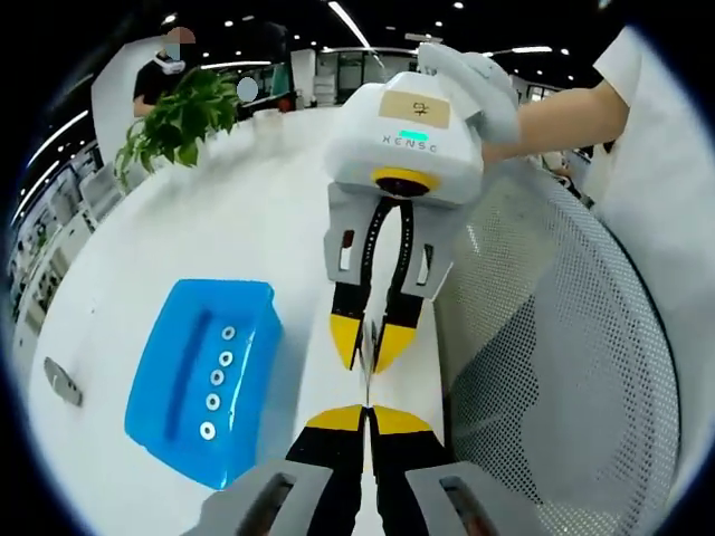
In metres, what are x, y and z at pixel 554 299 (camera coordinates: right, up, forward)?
(0.149, -0.007, 0.150)

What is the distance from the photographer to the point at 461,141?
0.210 feet

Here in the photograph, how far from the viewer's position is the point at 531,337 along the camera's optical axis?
15.5 cm

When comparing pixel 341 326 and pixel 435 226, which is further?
pixel 341 326

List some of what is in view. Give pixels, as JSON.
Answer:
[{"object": "mesh chair", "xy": [558, 370]}]

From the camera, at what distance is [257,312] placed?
20.4 cm

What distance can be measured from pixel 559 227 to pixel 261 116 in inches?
25.37

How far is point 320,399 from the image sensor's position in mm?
177

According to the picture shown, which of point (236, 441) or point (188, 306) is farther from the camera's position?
point (188, 306)

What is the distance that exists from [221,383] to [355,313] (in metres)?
0.146

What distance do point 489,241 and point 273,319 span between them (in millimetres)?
234

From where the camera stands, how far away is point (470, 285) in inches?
9.48

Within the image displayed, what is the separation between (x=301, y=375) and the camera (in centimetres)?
18.9

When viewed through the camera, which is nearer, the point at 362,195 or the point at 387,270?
the point at 362,195

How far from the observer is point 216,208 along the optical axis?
364mm

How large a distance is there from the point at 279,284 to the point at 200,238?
202 millimetres

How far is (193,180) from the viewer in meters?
0.477

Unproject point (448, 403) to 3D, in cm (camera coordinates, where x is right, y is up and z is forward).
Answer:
(7.7, -11.3, 20.9)
